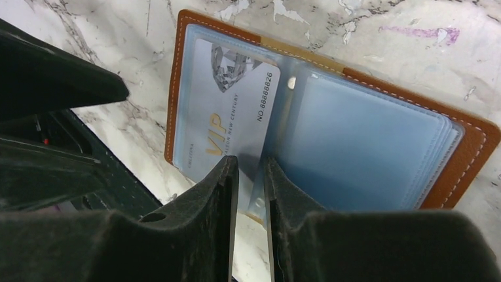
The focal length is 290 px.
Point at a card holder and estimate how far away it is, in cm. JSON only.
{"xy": [379, 150], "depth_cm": 11.5}
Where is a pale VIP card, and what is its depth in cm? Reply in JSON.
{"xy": [234, 80], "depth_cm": 14.3}
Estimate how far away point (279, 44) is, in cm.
13.5
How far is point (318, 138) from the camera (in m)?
0.128
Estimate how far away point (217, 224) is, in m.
0.084
